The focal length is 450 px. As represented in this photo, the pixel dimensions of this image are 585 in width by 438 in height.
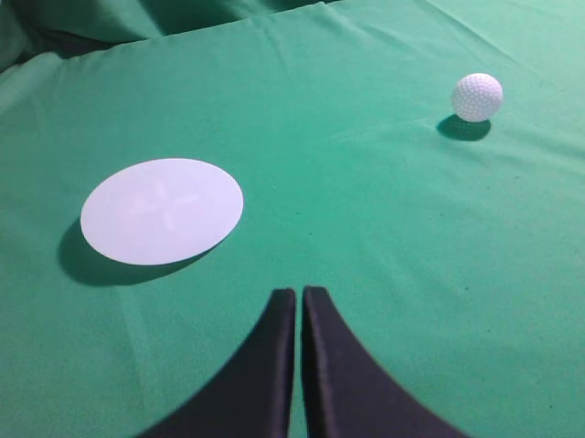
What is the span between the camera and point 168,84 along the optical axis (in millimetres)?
534

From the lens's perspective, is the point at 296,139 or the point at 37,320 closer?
the point at 37,320

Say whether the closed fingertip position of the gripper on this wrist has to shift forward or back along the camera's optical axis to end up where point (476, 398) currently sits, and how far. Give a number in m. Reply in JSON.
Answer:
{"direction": "forward", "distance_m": 0.098}

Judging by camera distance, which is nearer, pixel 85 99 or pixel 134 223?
pixel 134 223

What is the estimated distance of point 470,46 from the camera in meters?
0.51

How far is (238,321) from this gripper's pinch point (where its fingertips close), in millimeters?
156

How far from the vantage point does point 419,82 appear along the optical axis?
0.46 metres

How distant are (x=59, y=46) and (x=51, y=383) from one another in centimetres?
56.0

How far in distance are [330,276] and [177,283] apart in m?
0.10

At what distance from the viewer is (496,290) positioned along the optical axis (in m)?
0.26

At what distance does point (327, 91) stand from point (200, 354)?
31.0 cm

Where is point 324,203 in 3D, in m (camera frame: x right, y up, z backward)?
(0.024, 0.000, -0.338)

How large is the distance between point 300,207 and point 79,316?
0.16m

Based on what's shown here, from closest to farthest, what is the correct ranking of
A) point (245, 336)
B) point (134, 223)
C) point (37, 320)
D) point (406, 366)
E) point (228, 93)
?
point (406, 366) → point (245, 336) → point (37, 320) → point (134, 223) → point (228, 93)

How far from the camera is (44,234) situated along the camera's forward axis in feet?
1.14

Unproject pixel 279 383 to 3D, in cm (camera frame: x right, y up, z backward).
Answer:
(-0.2, -3.0, -7.4)

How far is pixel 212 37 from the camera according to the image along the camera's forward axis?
0.63m

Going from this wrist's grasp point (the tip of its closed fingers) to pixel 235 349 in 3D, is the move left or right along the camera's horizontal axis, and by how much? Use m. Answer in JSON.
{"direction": "left", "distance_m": 0.035}

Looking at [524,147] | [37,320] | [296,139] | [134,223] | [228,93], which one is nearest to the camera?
[37,320]

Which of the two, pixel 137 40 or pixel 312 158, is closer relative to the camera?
pixel 312 158

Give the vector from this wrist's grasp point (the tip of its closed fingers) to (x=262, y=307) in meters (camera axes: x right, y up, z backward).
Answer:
(-0.020, -0.032, -0.152)

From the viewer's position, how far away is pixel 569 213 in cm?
29.9

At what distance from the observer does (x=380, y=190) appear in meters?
0.34

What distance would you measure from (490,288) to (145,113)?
0.38 meters

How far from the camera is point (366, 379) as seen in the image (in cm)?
7.6

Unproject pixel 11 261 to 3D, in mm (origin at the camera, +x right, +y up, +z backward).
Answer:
(-205, -42, -330)

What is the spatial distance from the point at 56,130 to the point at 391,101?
347 millimetres
